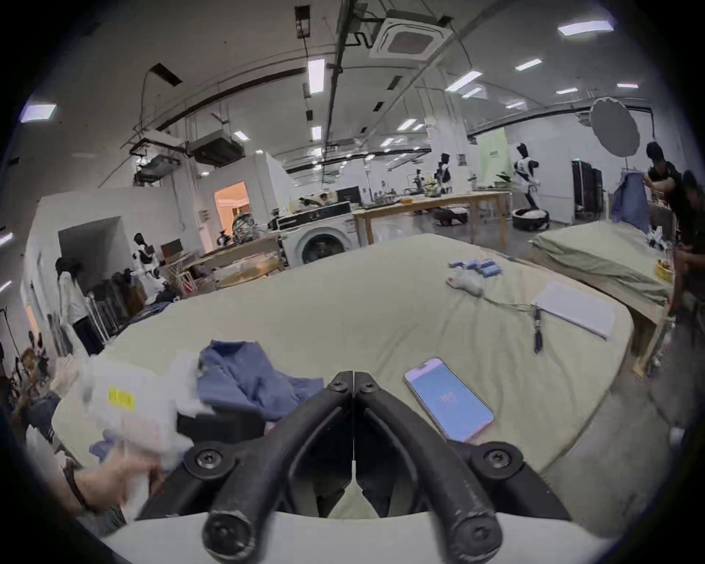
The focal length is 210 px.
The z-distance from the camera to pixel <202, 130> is 15.5 feet.
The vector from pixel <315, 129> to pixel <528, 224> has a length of 21.9 feet.
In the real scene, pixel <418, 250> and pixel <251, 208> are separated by 20.7 feet, point to point.
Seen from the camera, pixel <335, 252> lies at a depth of 5.6 feet.
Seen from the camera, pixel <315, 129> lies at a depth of 18.7 feet.
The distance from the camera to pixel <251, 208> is 18.9 feet.
